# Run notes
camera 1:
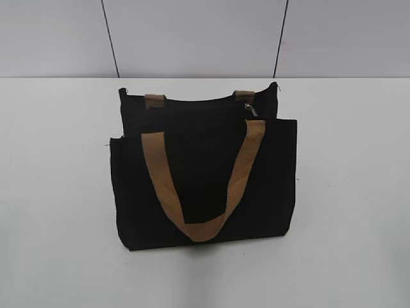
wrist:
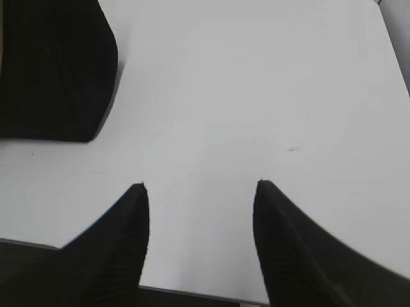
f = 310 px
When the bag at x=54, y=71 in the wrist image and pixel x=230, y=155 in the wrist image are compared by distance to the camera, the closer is the bag at x=54, y=71 in the wrist image.
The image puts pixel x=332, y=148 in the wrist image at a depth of 389 mm.
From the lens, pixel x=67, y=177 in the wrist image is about 354 mm away.
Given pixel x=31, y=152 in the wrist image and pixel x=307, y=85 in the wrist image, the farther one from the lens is pixel x=307, y=85 in the wrist image.
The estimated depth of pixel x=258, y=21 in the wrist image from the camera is 523 mm.
